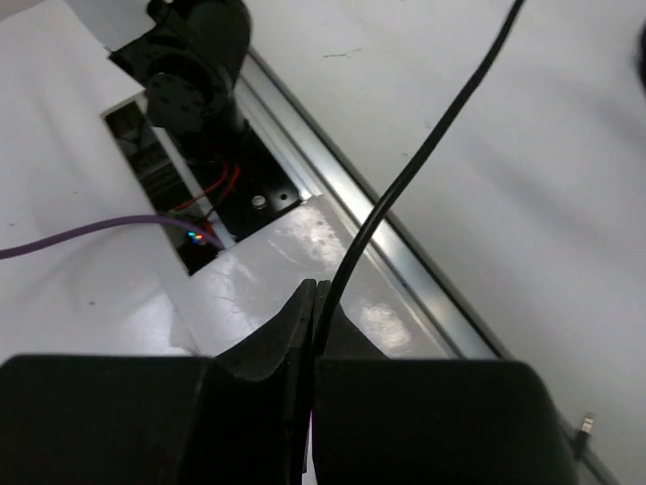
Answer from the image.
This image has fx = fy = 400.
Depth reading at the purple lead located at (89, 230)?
343 mm.
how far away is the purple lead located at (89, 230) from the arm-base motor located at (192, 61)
190 mm.
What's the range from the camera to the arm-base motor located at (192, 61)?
245 mm.
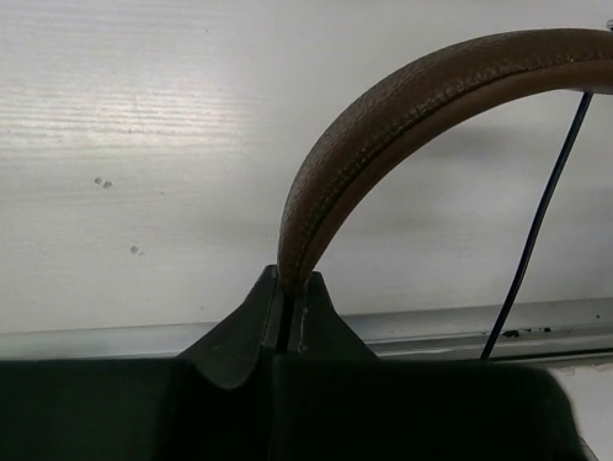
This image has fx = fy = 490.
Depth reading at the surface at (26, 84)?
255 mm.
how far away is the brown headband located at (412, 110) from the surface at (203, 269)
199 mm.
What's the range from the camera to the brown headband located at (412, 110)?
108 mm.
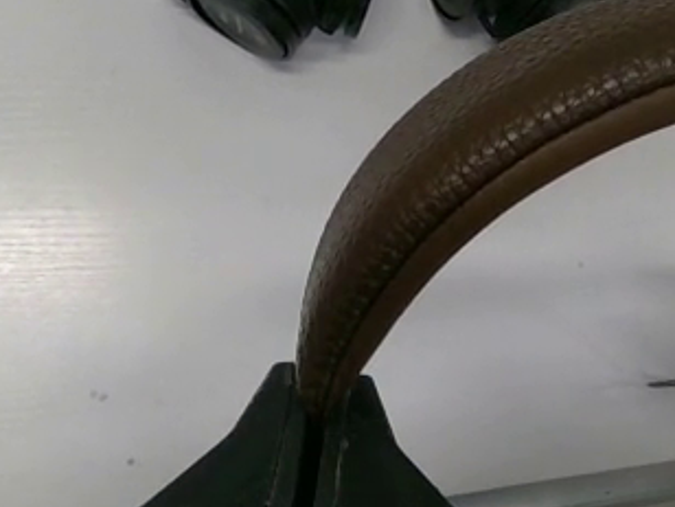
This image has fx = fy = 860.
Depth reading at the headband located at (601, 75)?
105 mm.
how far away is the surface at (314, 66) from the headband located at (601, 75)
426 mm.
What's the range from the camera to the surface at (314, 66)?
519 mm.
